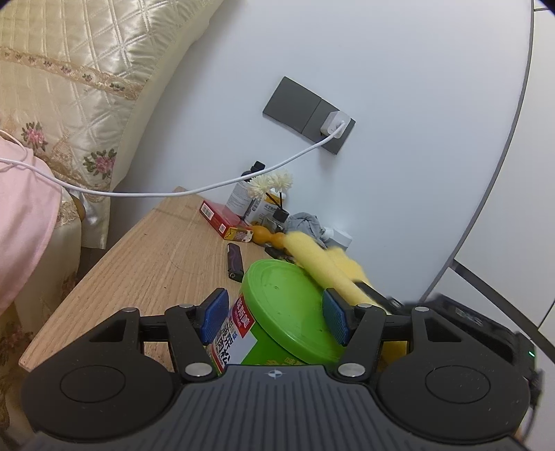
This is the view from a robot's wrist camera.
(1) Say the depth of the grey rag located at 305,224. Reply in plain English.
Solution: The estimated depth of the grey rag located at 305,224 from the camera is 19.0 inches.
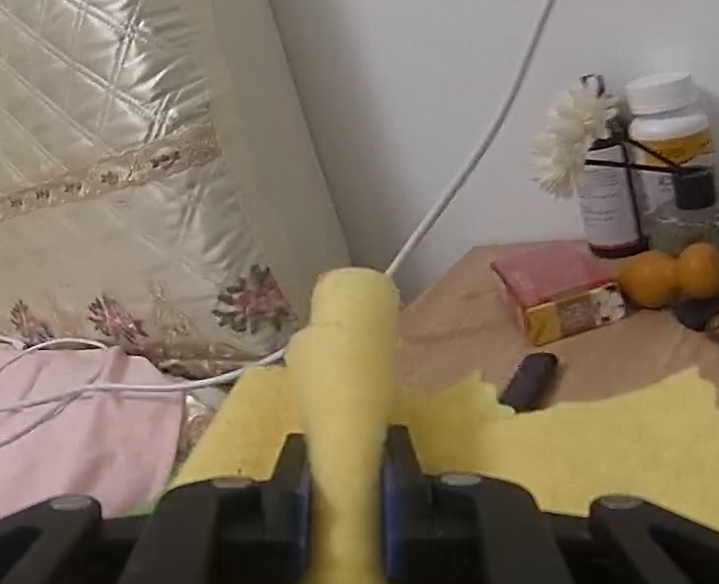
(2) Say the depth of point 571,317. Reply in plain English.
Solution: The estimated depth of point 571,317 from the camera is 14.9 inches.
